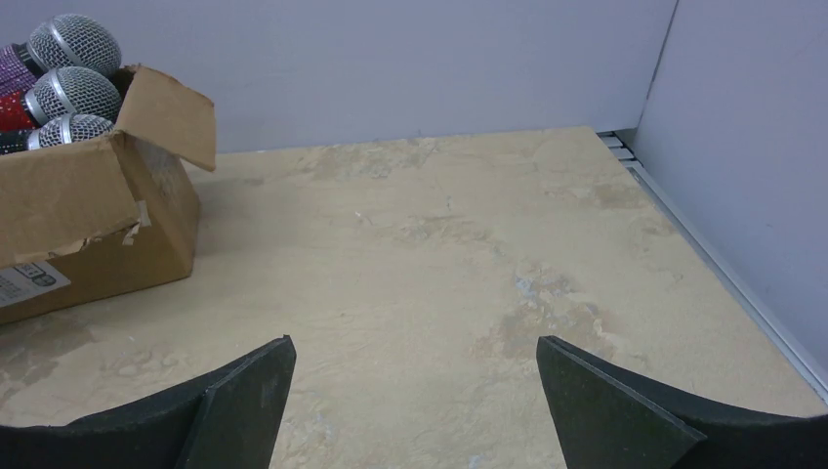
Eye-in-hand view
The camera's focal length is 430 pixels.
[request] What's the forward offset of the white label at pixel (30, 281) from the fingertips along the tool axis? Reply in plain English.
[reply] The along-axis distance from the fingertips to the white label at pixel (30, 281) works out to 12.2 centimetres.
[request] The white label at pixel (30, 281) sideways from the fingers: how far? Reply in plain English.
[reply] The lateral offset of the white label at pixel (30, 281) from the gripper fingertips is 27.7 centimetres left.
